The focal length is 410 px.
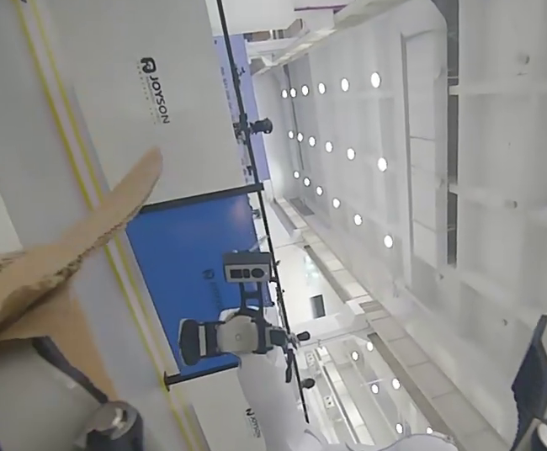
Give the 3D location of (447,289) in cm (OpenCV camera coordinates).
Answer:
(281.1, 98.7, 620.6)

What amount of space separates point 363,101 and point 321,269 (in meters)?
3.15

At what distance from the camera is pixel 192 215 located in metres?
3.15

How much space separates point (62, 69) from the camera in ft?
9.18

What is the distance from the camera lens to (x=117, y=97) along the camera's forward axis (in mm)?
2866

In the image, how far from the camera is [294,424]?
675 mm

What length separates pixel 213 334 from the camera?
54.0 cm

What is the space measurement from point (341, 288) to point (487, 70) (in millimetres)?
4283

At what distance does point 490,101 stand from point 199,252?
4200mm

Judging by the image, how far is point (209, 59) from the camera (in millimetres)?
2853

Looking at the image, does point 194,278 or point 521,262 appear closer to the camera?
point 194,278

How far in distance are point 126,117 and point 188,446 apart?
2677 mm

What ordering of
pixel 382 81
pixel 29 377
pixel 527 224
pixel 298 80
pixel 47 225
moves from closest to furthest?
pixel 29 377
pixel 47 225
pixel 527 224
pixel 382 81
pixel 298 80

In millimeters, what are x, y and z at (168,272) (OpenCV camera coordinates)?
(-796, 363, 3248)

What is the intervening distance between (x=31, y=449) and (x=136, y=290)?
3385 millimetres

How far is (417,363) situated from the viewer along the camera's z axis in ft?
21.18

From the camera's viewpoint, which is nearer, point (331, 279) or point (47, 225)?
point (47, 225)

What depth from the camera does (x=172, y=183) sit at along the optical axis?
3.07 m

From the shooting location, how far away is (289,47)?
24.581ft

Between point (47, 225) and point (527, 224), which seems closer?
point (47, 225)

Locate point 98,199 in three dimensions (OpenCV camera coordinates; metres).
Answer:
(-1.187, -0.160, 3.064)

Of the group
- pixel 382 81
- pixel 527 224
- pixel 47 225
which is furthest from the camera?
pixel 382 81

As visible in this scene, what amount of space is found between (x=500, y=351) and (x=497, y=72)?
12.448ft
